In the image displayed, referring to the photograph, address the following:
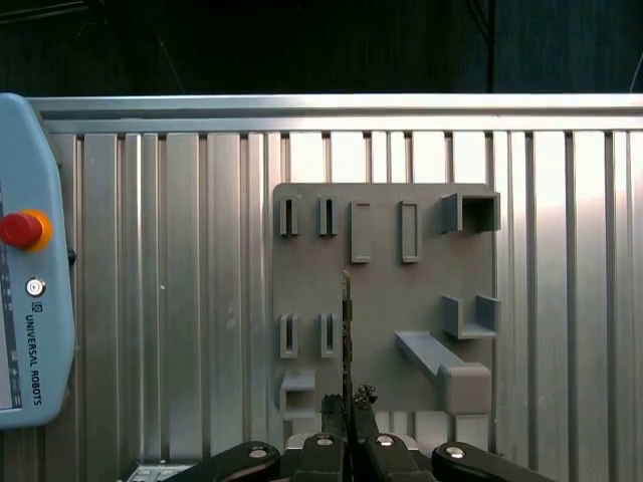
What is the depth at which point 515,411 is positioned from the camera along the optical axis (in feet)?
1.26

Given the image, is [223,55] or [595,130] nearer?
[595,130]

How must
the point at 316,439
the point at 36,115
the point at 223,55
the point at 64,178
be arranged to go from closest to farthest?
the point at 316,439
the point at 36,115
the point at 64,178
the point at 223,55

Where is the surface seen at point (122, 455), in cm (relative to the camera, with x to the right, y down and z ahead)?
(-19.0, 20.1, 37.8)

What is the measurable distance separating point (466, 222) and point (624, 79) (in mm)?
1276

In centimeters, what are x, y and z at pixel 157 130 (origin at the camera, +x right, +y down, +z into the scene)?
(-15.7, -11.2, 38.1)

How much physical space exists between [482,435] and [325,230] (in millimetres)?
252

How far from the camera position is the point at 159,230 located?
381 millimetres

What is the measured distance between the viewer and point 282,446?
380mm

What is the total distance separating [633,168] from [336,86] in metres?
0.96

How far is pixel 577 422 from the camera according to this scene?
384 mm

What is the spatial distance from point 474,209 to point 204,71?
3.596ft

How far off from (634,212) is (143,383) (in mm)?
507

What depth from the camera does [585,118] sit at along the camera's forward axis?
1.274 feet

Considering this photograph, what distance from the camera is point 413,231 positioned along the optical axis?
0.37m

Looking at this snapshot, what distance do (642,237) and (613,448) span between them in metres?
0.21

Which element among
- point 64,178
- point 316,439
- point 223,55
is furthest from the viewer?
point 223,55

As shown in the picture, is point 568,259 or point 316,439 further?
point 568,259

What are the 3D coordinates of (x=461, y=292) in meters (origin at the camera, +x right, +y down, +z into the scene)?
(0.135, 0.044, 0.378)

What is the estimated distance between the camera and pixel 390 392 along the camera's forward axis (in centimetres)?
37.9

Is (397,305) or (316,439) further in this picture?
(397,305)

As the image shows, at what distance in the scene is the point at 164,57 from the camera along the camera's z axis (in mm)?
1216

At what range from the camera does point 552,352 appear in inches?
15.14
